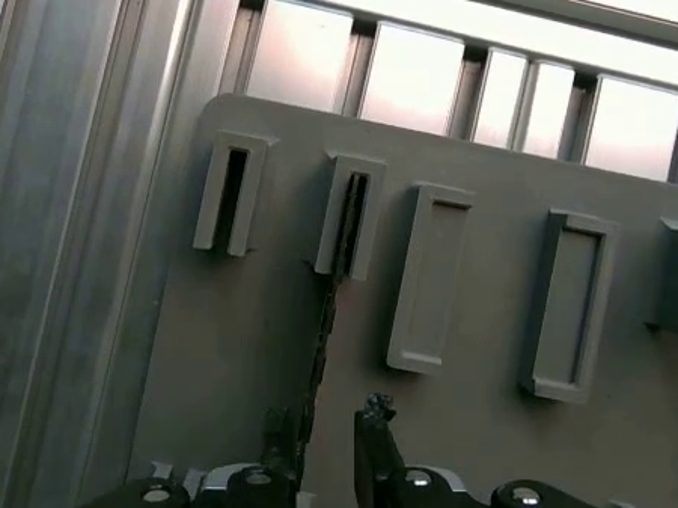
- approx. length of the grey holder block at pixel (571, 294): 5.9 centimeters
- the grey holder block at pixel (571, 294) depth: 18.9 centimeters
